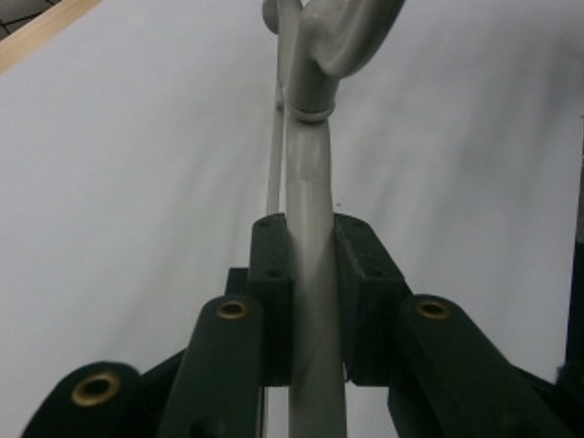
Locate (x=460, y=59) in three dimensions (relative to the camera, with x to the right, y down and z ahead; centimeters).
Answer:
(14.7, -14.0, 35.1)

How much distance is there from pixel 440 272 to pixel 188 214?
0.537 ft

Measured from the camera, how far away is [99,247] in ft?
0.83

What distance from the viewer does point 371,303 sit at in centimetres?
7.7

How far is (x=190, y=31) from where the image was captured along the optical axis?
39.8 cm

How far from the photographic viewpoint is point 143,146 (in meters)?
0.31

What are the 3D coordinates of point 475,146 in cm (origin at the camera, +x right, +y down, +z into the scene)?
(13.2, -5.2, 29.2)

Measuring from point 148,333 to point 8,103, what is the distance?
0.28m

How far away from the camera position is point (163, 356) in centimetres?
21.1

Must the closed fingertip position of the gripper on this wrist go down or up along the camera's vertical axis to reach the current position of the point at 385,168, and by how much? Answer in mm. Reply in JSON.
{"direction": "up", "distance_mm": 43}

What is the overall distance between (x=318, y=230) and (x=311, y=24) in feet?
0.16

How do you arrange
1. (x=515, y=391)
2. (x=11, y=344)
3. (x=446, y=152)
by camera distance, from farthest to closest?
(x=446, y=152) → (x=11, y=344) → (x=515, y=391)

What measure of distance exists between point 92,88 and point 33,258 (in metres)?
0.18

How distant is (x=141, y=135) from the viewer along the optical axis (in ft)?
1.03

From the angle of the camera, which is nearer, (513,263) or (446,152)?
(513,263)

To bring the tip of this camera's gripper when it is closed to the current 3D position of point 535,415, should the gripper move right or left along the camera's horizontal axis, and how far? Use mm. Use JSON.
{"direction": "right", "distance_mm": 25}

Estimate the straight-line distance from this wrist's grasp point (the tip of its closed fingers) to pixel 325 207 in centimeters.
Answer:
1.2

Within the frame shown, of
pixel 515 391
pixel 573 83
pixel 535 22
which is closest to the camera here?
pixel 515 391

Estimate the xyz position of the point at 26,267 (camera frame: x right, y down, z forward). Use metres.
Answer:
(-0.171, 0.031, 0.246)

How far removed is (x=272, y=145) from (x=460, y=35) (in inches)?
8.70

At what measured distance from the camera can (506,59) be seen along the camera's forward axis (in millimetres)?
349

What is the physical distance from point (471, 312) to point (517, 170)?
11.6 cm

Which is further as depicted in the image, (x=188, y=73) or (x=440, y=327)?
(x=188, y=73)

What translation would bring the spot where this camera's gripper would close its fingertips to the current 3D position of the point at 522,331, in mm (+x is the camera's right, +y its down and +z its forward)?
(117, 52, 100)

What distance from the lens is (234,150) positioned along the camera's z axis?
30.0 cm

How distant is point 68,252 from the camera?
9.90 inches
